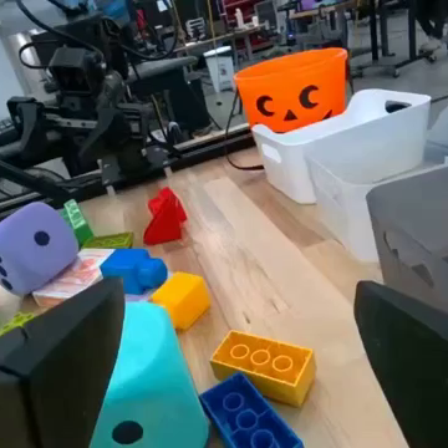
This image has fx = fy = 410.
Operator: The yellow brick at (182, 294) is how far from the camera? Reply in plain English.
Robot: The camera is 34.6 centimetres from the yellow brick at (182, 294).
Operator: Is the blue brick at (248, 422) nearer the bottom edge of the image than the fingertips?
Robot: Yes.
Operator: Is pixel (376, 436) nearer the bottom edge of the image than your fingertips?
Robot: Yes.
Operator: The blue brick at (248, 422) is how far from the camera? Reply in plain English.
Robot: The camera is 23.4 centimetres from the blue brick at (248, 422).
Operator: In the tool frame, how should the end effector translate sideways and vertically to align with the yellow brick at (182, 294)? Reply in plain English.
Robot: The sideways and vertical offset from the gripper's axis to the yellow brick at (182, 294) is 3.0 centimetres to the left and 12.0 centimetres down.
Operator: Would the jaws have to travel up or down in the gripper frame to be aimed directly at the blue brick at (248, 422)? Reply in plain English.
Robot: In the gripper frame, pointing straight at the blue brick at (248, 422) requires the gripper to move down.
